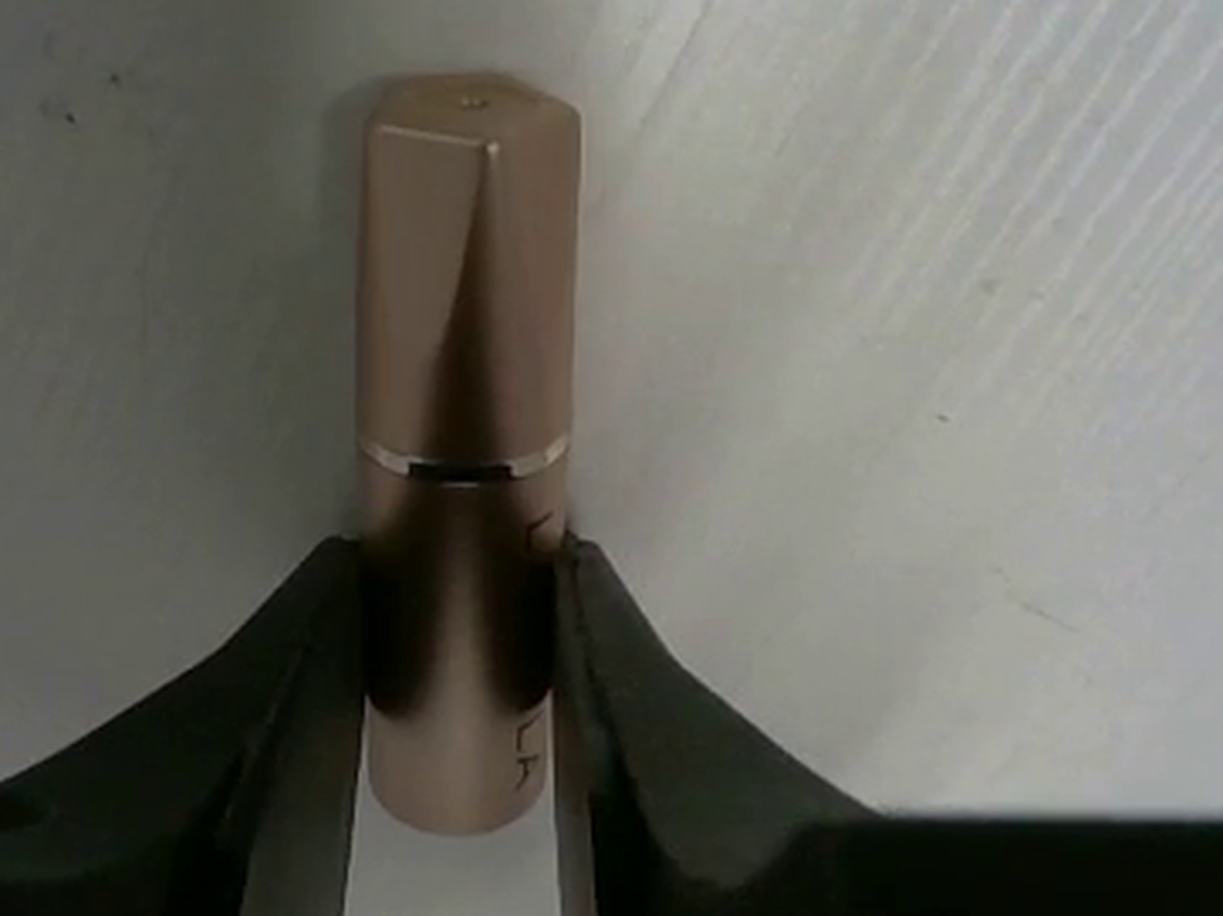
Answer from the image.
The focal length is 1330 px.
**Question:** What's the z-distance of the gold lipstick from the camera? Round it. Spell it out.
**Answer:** Eleven centimetres.

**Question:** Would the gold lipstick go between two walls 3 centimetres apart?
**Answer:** Yes.

